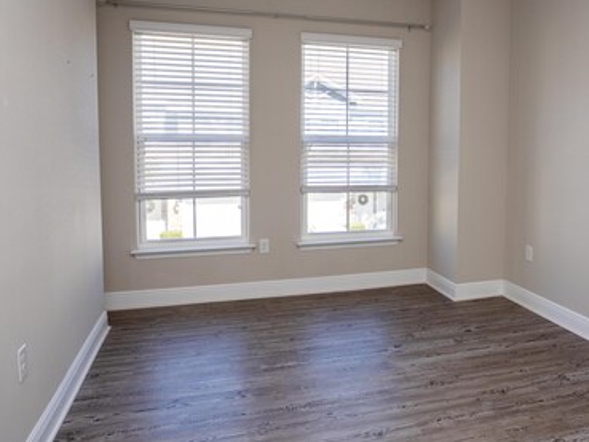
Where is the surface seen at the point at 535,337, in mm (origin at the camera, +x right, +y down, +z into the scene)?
(1663, 807, 3292)

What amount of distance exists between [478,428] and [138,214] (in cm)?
297

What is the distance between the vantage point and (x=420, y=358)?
310cm

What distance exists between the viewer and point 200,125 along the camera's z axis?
4165 mm

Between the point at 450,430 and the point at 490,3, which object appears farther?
the point at 490,3

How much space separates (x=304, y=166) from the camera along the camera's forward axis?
171 inches

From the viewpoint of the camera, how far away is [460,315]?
3.79 meters

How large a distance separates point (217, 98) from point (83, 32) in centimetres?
120

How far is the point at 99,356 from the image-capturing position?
3375 mm

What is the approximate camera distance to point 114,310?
4.23m

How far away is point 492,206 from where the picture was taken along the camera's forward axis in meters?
4.07

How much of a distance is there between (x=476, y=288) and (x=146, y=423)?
2732 millimetres

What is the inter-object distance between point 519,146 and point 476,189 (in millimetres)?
503

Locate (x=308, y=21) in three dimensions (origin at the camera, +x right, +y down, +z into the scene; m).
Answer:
(0.13, -1.70, 4.16)

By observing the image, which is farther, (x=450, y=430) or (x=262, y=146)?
(x=262, y=146)

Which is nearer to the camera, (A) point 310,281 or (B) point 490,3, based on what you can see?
(B) point 490,3

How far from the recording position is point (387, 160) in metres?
4.48

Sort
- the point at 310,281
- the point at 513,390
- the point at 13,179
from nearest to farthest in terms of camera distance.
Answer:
the point at 13,179 → the point at 513,390 → the point at 310,281

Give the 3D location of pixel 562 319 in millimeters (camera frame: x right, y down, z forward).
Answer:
(1964, 732, 3456)

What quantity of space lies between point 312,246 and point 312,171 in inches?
25.8

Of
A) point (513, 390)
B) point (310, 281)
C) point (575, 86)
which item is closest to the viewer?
point (513, 390)

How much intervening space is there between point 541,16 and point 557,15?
184 mm

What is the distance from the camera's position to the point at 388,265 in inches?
181
